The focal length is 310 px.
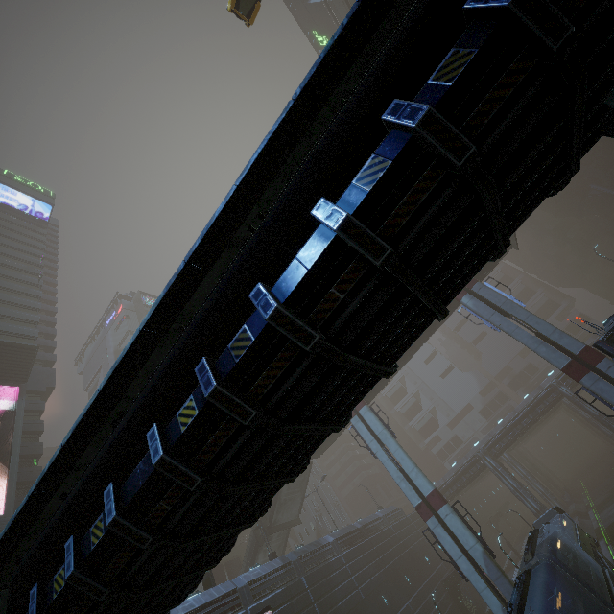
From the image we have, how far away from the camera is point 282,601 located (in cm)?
2270

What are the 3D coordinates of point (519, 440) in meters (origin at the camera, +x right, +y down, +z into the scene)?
(36.58, 23.04, 52.84)

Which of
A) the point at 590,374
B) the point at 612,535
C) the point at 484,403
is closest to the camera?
the point at 590,374

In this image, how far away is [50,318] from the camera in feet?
162

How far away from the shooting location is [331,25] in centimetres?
5788

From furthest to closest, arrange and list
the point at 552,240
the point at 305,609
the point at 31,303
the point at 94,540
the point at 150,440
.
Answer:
the point at 552,240 > the point at 31,303 > the point at 305,609 > the point at 94,540 > the point at 150,440

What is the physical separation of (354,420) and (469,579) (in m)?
12.4

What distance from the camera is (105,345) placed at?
7419 centimetres

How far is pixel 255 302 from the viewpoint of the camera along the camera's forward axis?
3.95m

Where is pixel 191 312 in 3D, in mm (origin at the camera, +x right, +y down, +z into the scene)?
(-1827, 83, 4852)

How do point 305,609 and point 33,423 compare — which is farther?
point 33,423

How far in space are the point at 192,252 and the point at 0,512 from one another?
3935 cm

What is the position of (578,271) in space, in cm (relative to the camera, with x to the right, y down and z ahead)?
(5814, -769, 6562)

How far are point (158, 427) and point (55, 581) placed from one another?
3.61m

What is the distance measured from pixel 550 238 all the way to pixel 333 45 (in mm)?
79696

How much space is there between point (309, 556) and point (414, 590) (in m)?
14.2

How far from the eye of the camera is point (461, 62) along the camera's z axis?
324 centimetres

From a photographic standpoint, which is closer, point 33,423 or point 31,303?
point 33,423

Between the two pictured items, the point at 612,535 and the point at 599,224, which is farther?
the point at 599,224

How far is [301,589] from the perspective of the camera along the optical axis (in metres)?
24.4

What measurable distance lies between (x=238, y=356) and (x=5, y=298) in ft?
169

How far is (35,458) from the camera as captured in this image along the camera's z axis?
33.1 metres

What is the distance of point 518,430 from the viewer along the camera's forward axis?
41.3 m
